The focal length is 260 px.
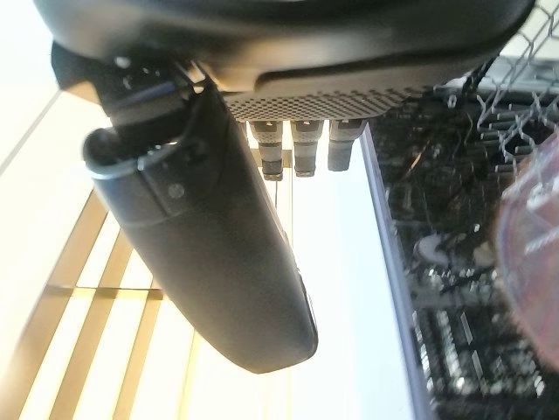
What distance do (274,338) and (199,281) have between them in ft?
0.121

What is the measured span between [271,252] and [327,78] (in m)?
0.045

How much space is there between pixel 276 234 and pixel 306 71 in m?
0.042

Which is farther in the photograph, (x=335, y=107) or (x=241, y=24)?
(x=335, y=107)

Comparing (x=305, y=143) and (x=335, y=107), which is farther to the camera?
(x=305, y=143)

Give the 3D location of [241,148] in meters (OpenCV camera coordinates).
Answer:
(-0.009, -0.016, 0.063)

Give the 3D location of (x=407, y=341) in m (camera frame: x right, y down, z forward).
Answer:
(0.102, 0.099, 0.211)

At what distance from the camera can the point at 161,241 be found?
62 mm

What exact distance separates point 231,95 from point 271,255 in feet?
0.139

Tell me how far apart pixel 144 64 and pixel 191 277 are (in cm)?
4.8

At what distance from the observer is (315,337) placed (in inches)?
4.08

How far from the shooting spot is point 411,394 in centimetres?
18.9

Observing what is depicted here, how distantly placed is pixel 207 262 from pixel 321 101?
51 millimetres

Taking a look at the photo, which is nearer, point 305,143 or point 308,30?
point 308,30

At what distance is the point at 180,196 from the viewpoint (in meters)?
0.056

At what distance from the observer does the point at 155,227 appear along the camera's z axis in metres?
0.060

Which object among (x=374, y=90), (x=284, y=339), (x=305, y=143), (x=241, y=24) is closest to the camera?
(x=241, y=24)

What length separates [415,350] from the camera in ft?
0.686

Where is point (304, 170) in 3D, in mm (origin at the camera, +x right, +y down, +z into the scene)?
(17, -32, 179)

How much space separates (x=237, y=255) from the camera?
6.9cm

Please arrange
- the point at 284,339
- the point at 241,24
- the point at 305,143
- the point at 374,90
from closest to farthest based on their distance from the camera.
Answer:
the point at 241,24, the point at 374,90, the point at 284,339, the point at 305,143

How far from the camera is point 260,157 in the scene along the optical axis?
15.7 cm

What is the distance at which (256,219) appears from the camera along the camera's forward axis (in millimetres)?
68
